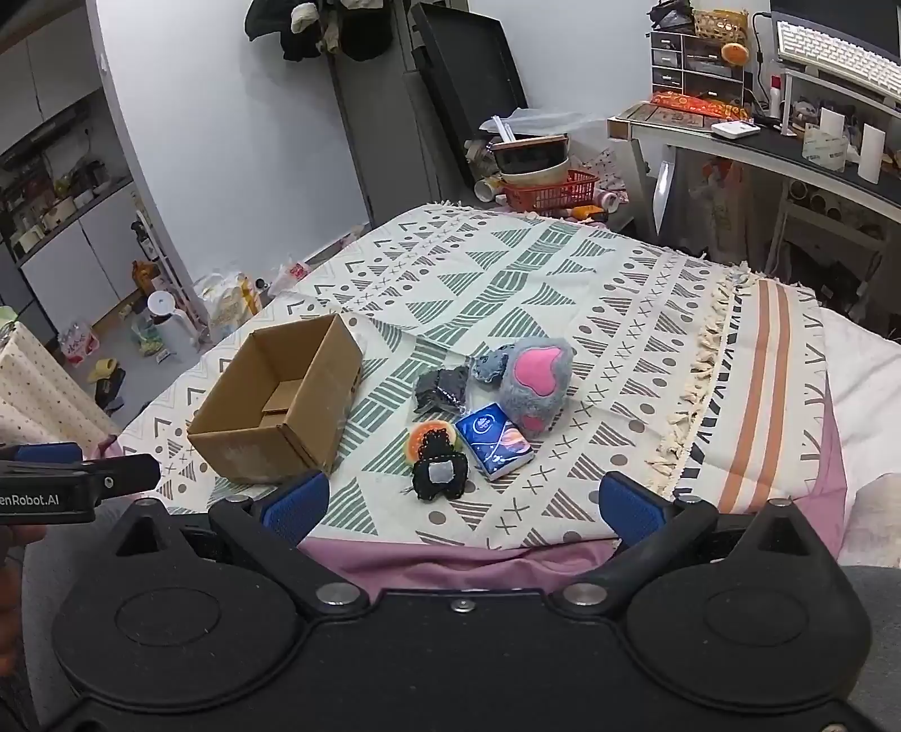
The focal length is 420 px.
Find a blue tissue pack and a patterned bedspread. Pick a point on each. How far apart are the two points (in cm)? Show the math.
Blue tissue pack: at (495, 441), depth ≈ 41.7 cm
Patterned bedspread: at (699, 387), depth ≈ 43.9 cm
Offset across the image ≈ 25.0 cm
Depth offset = 43.9 - 41.7 = 2.2 cm
Distance = √(offset across the image² + depth offset²) = √(25.0² + 2.2²) = 25.1 cm
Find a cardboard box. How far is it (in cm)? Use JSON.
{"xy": [298, 394], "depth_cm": 40.2}
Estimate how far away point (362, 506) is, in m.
0.40
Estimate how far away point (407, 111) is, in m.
1.39
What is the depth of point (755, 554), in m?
0.06
